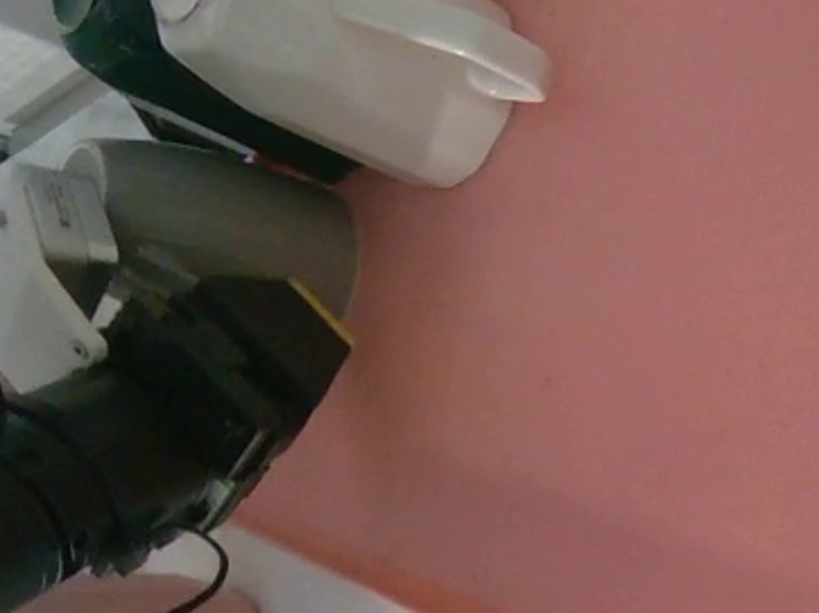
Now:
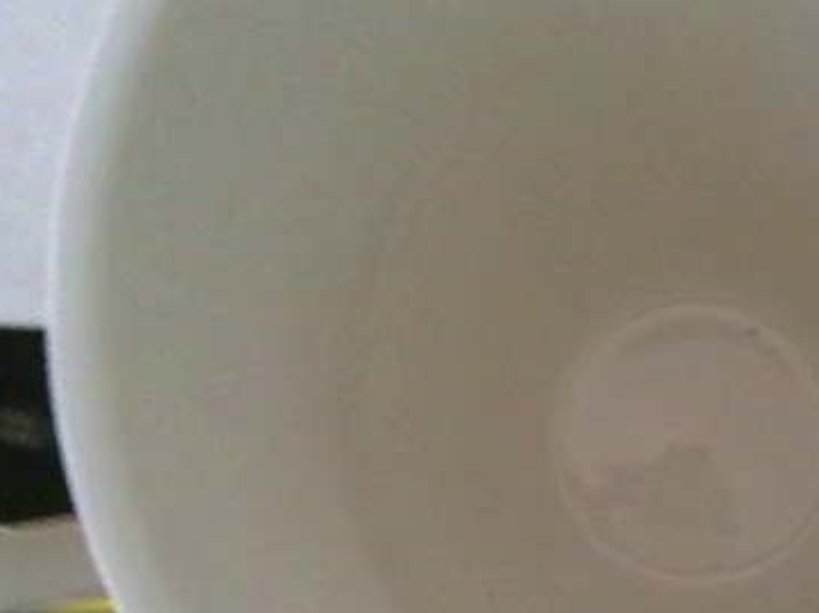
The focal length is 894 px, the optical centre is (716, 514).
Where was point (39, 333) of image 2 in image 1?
out of view
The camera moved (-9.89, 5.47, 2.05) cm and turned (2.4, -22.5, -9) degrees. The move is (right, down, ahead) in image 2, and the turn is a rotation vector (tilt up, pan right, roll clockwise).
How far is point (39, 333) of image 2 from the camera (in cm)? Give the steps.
Same point in image 1: out of view, so can't triangulate
Depth ≈ 18.4 cm
